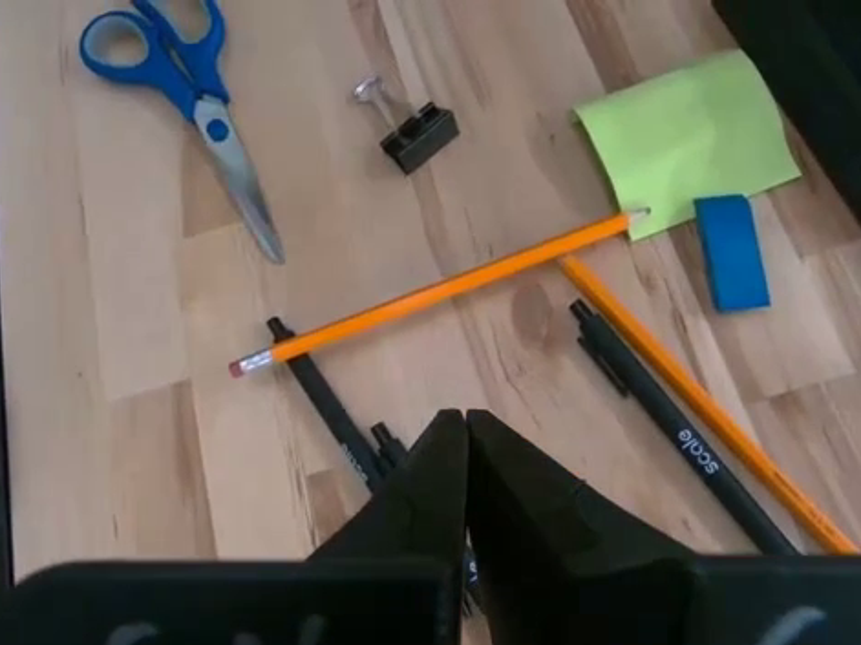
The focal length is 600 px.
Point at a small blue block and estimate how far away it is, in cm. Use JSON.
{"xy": [735, 265], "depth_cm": 23.6}
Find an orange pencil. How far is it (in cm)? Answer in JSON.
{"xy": [584, 236], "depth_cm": 24.5}
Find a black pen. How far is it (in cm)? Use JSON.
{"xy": [605, 346], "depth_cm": 23.5}
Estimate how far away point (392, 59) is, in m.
0.30
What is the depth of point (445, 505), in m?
0.07
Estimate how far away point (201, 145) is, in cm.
30.3
